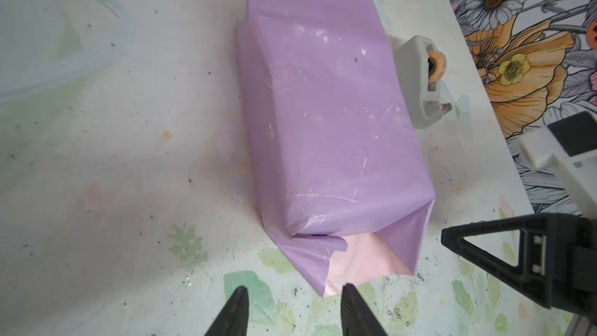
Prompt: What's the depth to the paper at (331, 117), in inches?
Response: 6.3

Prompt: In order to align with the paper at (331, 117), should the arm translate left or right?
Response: right

